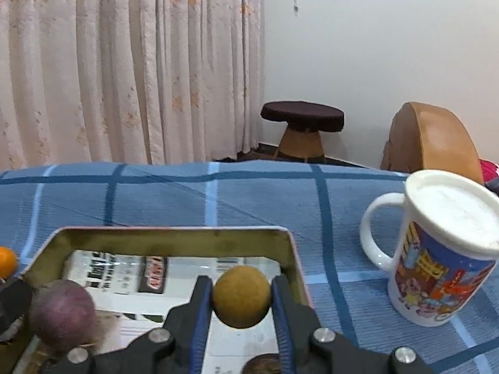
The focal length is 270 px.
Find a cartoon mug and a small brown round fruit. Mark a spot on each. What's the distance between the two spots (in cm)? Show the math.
Cartoon mug: at (458, 230), depth: about 12.3 cm
Small brown round fruit: at (241, 292), depth: about 10.8 cm
Gap in the image plane: about 13.2 cm
Depth gap = 12.3 - 10.8 = 1.5 cm
Total distance = sqrt(gap in the image plane^2 + depth gap^2) = sqrt(13.2^2 + 1.5^2) = 13.3 cm
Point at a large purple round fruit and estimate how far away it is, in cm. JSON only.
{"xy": [61, 316], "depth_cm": 13.2}
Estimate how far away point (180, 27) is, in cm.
131.0
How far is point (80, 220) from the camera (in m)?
0.251
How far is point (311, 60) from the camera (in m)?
2.016
